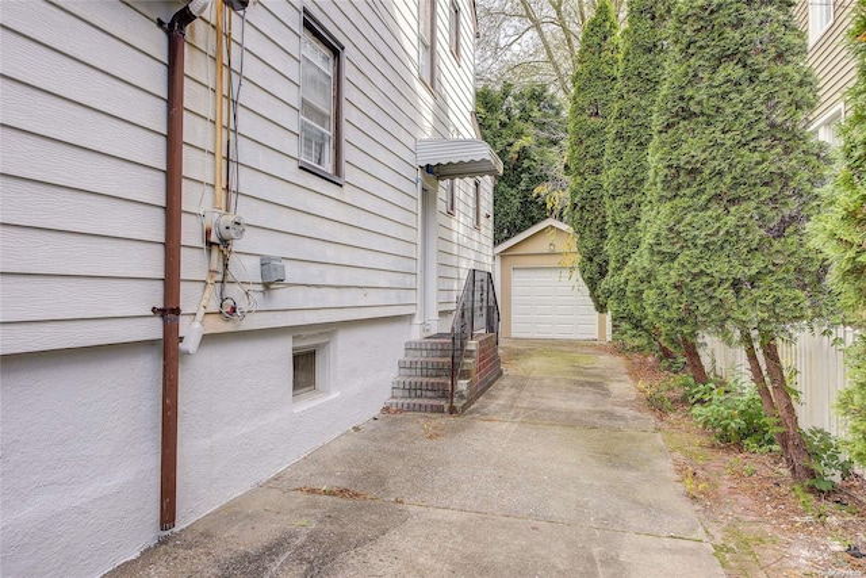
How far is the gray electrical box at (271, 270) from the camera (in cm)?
342.4
